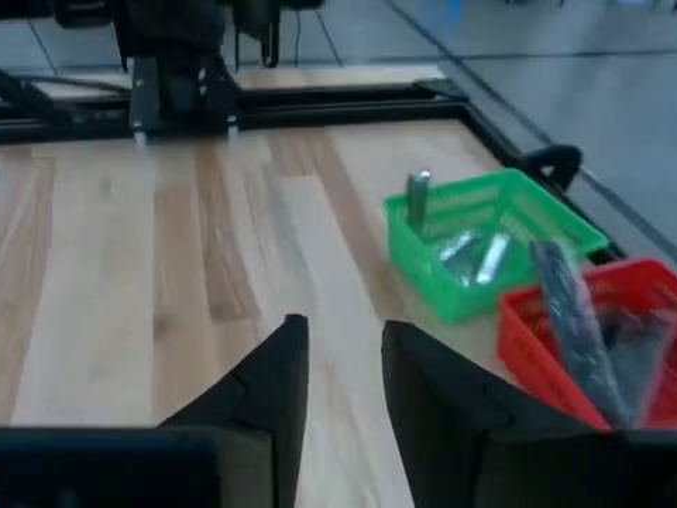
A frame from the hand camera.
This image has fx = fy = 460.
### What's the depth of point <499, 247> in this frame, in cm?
44.7 centimetres.

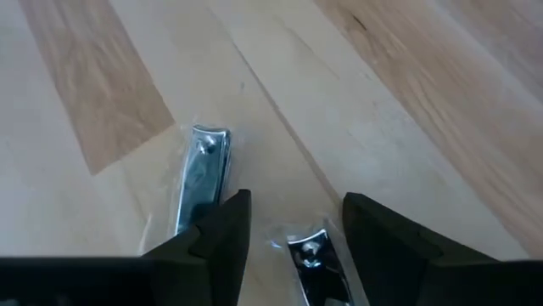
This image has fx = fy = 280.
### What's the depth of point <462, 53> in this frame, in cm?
10.8 centimetres.

